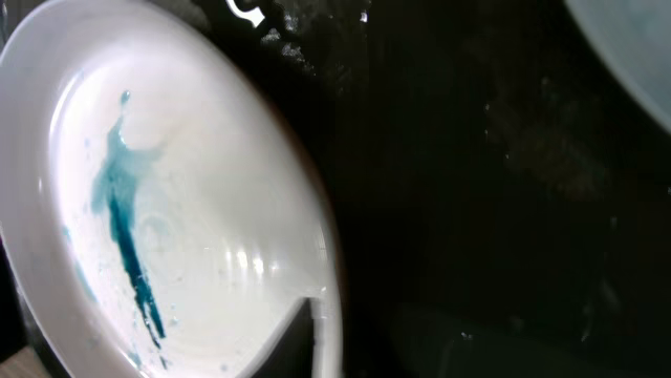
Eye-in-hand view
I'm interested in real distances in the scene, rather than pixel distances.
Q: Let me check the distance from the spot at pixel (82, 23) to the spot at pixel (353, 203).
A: roughly 4.7 in
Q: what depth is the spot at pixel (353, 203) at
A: roughly 4.1 in
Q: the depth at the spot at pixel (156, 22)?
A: roughly 4.5 in
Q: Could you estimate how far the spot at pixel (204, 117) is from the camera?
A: roughly 4.4 in
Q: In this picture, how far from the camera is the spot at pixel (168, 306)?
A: roughly 5.5 in
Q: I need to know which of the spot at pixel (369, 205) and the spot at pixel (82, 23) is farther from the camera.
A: the spot at pixel (82, 23)
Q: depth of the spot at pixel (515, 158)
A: roughly 3.2 in
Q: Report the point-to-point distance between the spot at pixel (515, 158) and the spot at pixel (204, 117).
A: roughly 3.6 in
